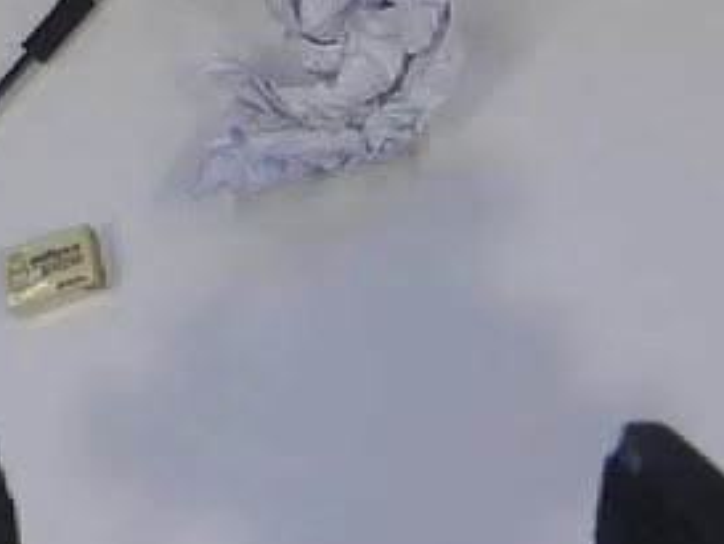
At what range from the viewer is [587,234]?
0.40m

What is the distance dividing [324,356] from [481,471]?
60 mm

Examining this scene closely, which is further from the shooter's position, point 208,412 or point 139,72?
point 139,72

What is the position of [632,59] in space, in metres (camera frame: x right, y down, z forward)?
(0.087, -0.068, 0.418)

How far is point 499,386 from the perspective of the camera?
39.5 centimetres

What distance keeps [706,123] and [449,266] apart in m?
0.09

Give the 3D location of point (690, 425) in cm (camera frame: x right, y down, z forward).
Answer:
(9.4, 4.4, 38.2)

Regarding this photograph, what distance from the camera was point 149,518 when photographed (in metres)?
0.41

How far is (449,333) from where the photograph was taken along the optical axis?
1.322 ft

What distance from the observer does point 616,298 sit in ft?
1.30

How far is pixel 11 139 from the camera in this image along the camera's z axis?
45.5cm

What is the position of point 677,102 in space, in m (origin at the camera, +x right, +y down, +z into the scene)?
(0.099, -0.053, 0.411)

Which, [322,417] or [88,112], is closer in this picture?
[322,417]

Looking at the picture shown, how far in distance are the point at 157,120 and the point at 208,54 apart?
0.03m

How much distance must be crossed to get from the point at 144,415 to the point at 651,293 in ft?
0.53

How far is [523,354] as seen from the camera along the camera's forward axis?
0.40 metres

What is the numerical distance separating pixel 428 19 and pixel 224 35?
0.09m

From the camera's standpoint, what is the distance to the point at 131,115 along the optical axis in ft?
1.47

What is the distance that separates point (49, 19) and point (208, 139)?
0.08 meters

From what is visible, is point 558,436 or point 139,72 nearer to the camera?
point 558,436

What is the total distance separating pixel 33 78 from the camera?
461 millimetres
